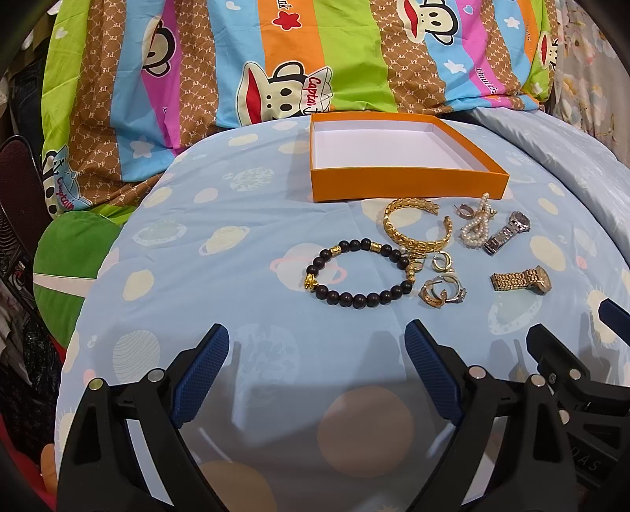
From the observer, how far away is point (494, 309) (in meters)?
0.127

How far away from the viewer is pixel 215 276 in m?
0.169

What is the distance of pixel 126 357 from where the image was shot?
0.404 feet

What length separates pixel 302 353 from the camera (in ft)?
0.416

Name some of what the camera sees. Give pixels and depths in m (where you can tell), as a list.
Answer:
- black bead bracelet [356, 274]
- empty orange box [406, 183]: 0.200 m
- silver watch [508, 232]: 0.164 m
- striped cartoon-monkey pillow [276, 63]: 0.395 m
- pearl strand [477, 225]
- gold watch [522, 280]: 0.133 m

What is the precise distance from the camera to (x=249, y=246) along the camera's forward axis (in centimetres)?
18.8

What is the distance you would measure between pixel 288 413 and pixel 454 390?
0.081m

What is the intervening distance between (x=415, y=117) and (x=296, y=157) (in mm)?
219

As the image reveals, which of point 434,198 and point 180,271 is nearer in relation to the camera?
point 180,271

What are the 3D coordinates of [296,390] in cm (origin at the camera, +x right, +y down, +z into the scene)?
(-1.0, 7.0, 11.3)

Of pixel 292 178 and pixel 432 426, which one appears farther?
pixel 292 178

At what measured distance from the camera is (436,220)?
0.621ft

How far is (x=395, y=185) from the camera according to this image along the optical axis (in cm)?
20.2

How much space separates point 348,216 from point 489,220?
137mm

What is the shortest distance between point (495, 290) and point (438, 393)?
0.107m

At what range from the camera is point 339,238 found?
185mm

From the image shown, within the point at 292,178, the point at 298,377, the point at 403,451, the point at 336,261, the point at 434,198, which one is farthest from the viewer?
the point at 292,178

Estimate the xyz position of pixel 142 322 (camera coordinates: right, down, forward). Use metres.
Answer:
(-0.129, 0.050, 0.143)
